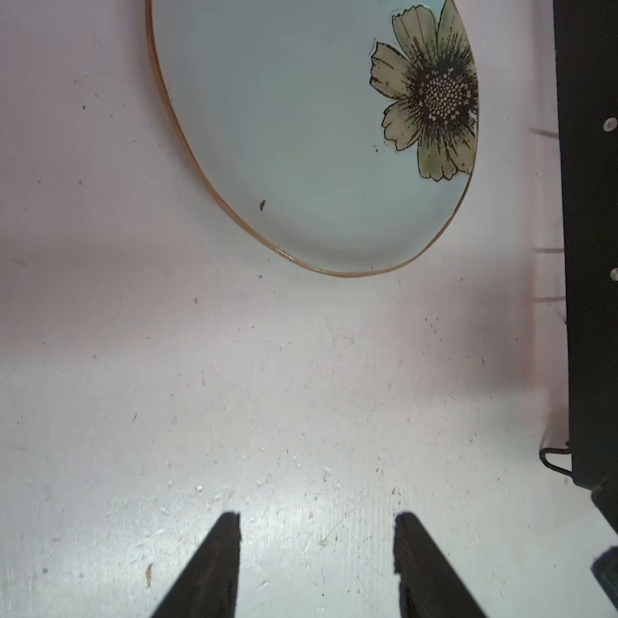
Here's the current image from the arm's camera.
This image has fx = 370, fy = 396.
Report the distance the pale green flower plate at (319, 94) lies ahead of the fingertips along the gripper's heading.
Options: 58.5 cm | 18.5 cm | 104.2 cm | 32.9 cm
=> 18.5 cm
Compute the x-y correction (gripper frame, no approach) needed to point the gripper at the pale green flower plate.
Options: right by 0.2 cm, up by 10.1 cm | right by 0.2 cm, down by 10.1 cm
=> right by 0.2 cm, up by 10.1 cm
